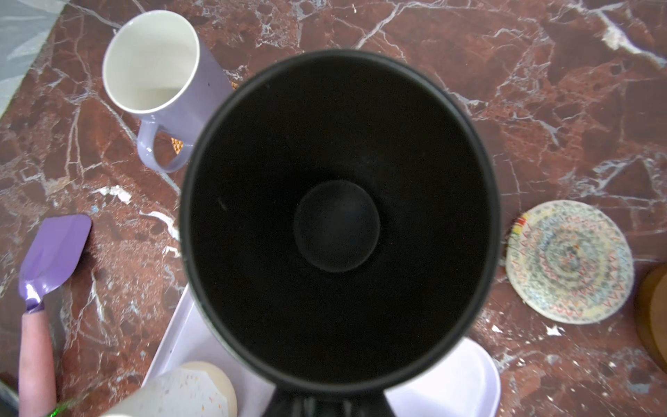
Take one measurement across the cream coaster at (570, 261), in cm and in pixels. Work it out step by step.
Physical span: about 10.7 cm
Opposite edges: (566, 323), (575, 201)
Span in the image = sqrt((575 - 566)^2 + (323 - 201)^2) = 122 px
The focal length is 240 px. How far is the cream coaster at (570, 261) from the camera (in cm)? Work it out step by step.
Depth = focal length * physical span / span in the image = 240 * 10.7 / 122 = 21.0 cm
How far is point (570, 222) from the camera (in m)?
0.224
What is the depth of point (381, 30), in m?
0.279
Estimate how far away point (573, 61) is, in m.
0.250
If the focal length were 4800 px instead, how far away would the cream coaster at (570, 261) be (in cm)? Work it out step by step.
Depth = focal length * physical span / span in the image = 4800 * 10.7 / 122 = 421.0 cm
